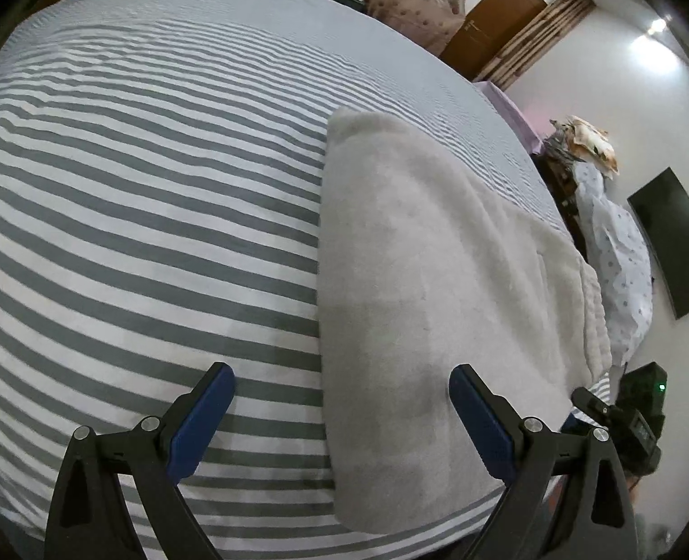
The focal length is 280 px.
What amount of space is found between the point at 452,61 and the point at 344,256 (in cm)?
379.0

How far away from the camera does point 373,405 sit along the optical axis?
0.11m

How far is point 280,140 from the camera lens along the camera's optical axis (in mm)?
188

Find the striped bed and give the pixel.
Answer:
(151, 215)

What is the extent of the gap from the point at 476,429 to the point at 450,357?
4.3 centimetres

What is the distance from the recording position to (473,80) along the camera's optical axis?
260.4cm

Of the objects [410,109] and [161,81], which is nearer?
[161,81]

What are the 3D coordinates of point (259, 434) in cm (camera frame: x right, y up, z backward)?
(-3.7, -6.8, -10.4)

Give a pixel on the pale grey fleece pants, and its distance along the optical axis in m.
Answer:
(434, 269), 0.136 m

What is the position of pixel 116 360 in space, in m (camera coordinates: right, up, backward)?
(-0.095, -0.033, -0.083)

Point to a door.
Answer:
(488, 30)

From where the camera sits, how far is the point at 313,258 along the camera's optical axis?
6.27 inches

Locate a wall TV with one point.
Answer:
(673, 247)

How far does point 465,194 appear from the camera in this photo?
17.0 centimetres

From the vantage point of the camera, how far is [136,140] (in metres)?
0.12

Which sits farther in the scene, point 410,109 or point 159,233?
point 410,109

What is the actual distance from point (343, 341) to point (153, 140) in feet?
0.56

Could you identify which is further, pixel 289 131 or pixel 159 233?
pixel 289 131

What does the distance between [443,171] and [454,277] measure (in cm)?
7.4

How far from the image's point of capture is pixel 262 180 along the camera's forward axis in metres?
0.16

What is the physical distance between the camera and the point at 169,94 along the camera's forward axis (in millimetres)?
148
